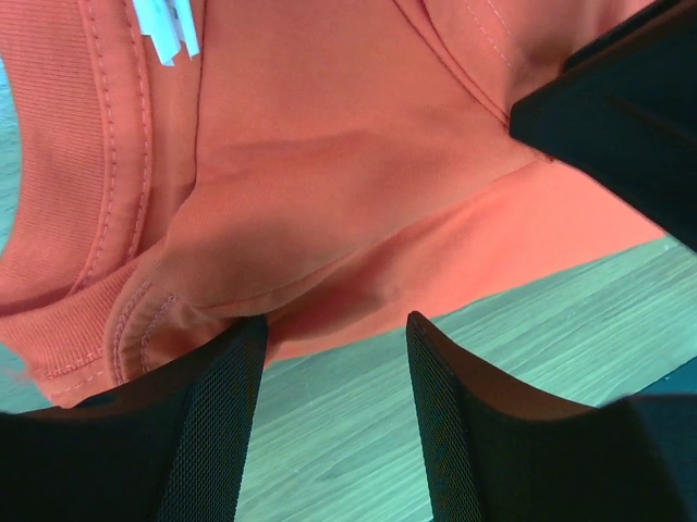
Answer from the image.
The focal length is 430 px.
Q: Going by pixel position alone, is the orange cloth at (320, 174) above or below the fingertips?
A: above
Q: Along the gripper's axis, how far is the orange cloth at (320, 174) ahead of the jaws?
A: 1.9 centimeters
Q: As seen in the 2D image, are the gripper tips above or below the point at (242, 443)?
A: above
